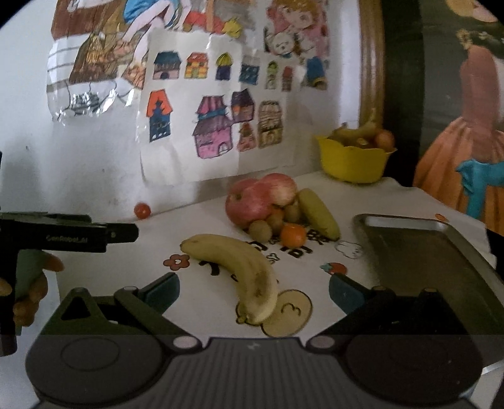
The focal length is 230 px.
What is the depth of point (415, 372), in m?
0.035
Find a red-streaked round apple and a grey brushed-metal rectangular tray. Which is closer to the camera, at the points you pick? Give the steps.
Red-streaked round apple: at (282, 186), depth: about 35.2 cm
Grey brushed-metal rectangular tray: at (412, 254), depth: about 27.4 cm
Comparison: 27.4 < 35.2
Answer: grey brushed-metal rectangular tray
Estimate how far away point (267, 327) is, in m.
0.183
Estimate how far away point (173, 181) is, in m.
0.354
